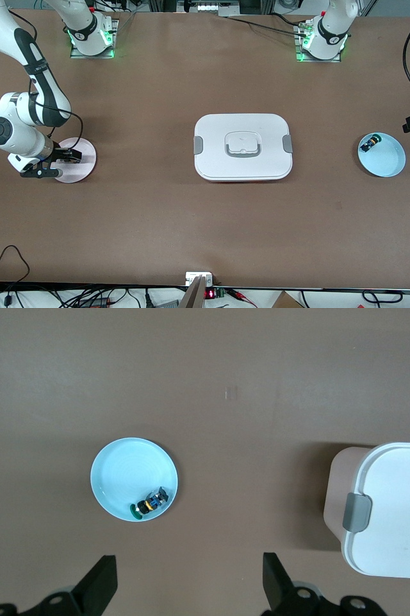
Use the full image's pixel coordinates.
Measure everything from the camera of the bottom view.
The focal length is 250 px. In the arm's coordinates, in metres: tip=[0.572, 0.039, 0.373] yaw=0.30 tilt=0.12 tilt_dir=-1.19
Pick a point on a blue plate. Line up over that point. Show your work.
Blue plate: pixel (121, 469)
Going straight down, the gripper lands at: (200, 457)
Offset right in the image ≈ -0.172 m
Offset up in the image ≈ -0.022 m
Image right, in the arm's axes = (cos(yaw), sin(yaw)) = (cos(0.30), sin(0.30)) = (0.955, 0.296)
Image up, in the arm's axes = (-sin(yaw), cos(yaw)) = (-0.296, 0.955)
Move = offset right × image right + offset up × image up = -0.172 × (0.955, 0.296) + (-0.022) × (-0.296, 0.955) = (-0.158, -0.072) m
Goal = tip + move = (0.572, 0.039) + (-0.158, -0.072) = (0.414, -0.033) m
Length of the move = √((-0.158)² + (-0.072)²) = 0.174 m
Lined up already (within 0.02 m)? 0.174 ≥ 0.02, so no
